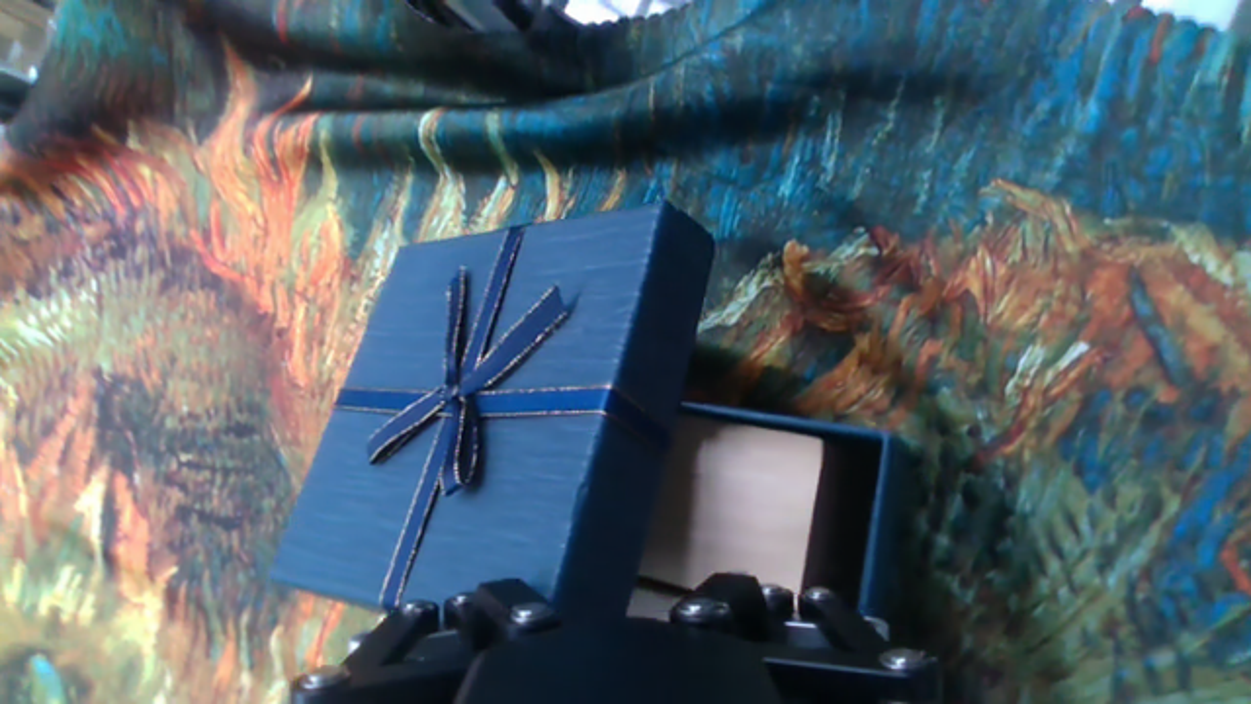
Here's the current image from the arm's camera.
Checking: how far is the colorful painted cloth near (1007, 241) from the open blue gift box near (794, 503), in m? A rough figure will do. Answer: 0.14 m
